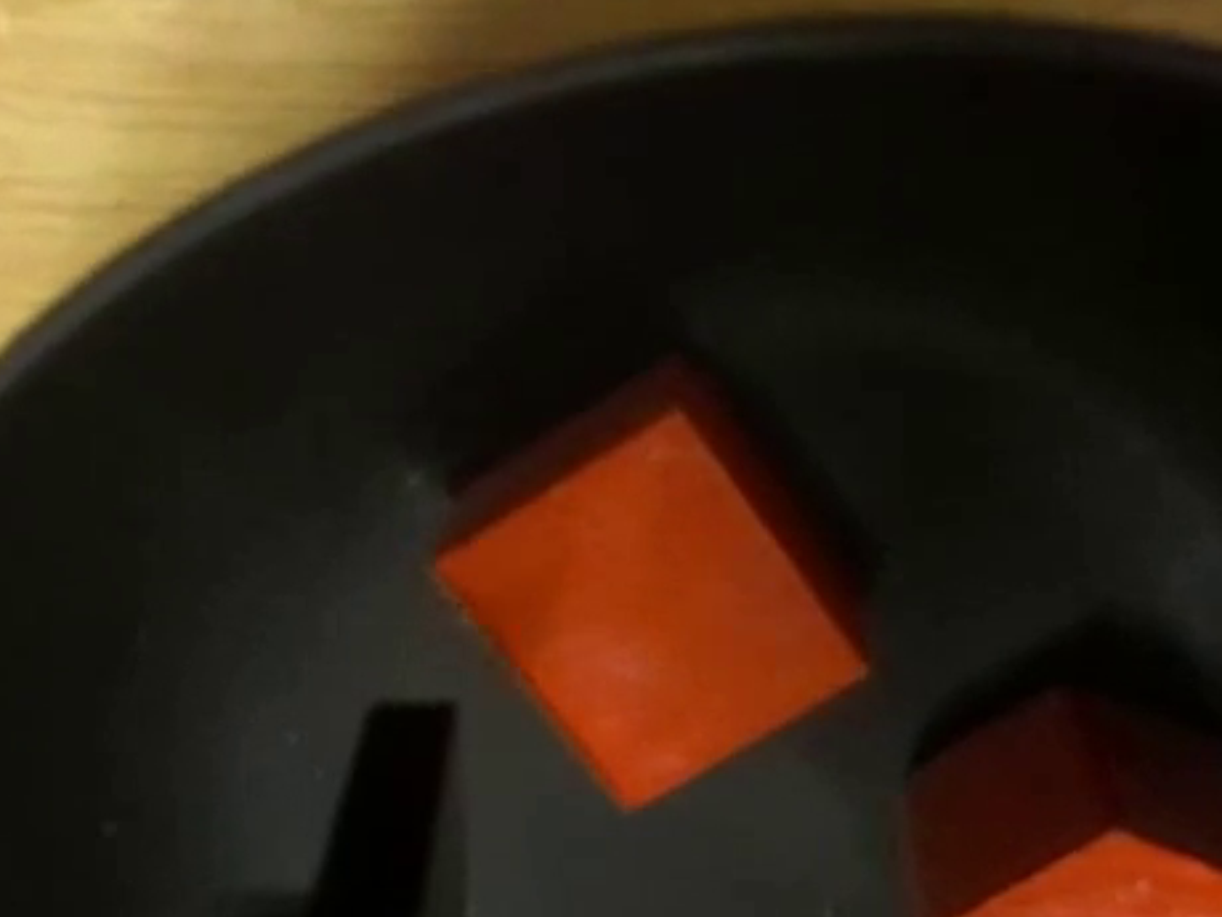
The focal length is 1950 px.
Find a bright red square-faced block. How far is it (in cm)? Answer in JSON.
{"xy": [630, 567], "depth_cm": 17.7}
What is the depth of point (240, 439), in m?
0.167
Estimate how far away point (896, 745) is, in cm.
20.3
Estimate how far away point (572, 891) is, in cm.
21.2
